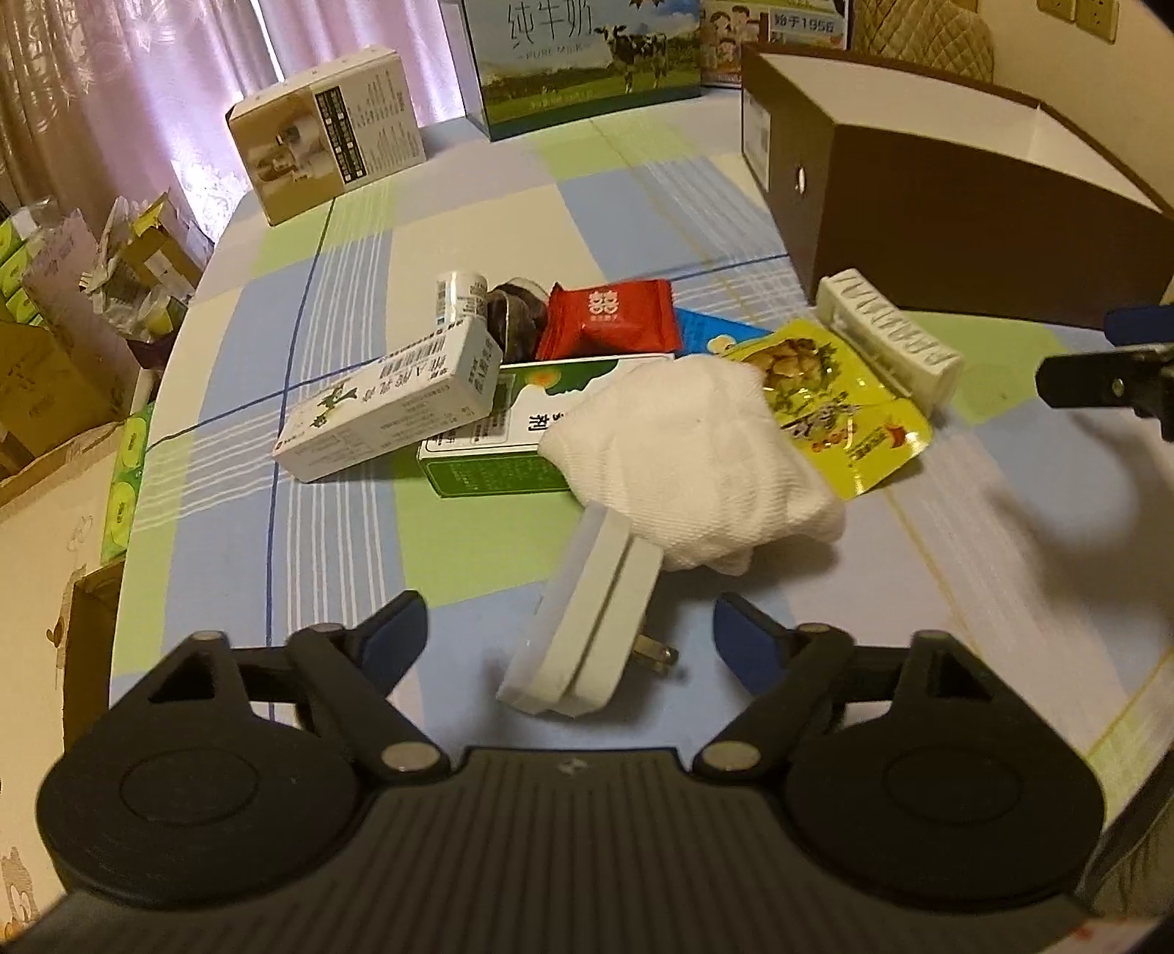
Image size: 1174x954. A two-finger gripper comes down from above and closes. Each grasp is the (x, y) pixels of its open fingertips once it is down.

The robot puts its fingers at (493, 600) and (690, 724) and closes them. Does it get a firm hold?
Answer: Yes

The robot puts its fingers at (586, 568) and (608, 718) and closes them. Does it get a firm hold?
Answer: No

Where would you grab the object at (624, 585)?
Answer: [[528, 605], [670, 675]]

